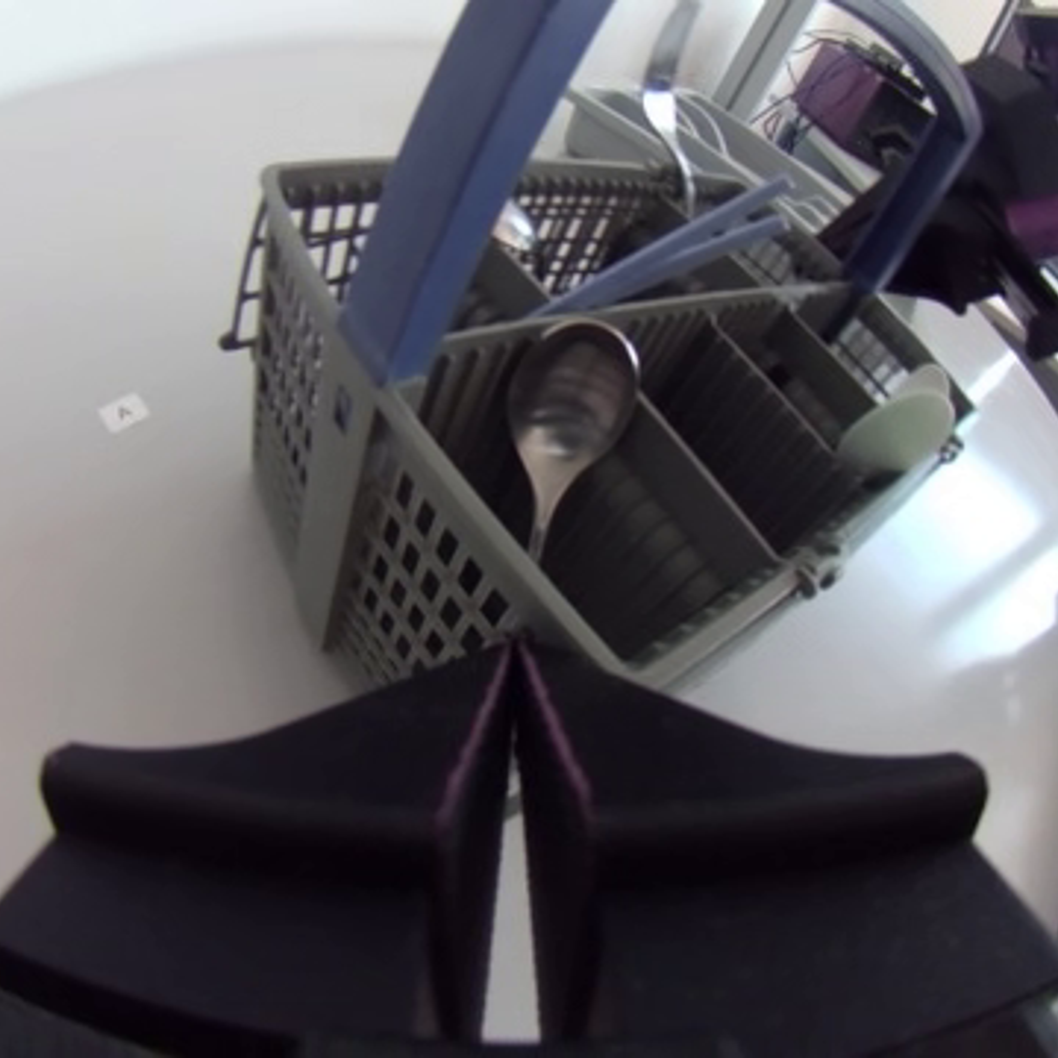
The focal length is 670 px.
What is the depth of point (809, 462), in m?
0.20
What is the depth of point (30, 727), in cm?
14.8
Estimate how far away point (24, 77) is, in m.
0.35
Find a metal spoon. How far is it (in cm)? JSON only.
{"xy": [577, 371], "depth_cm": 15.8}
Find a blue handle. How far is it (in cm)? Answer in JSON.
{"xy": [871, 263], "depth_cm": 23.8}
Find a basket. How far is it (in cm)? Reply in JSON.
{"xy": [712, 518], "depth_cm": 16.8}
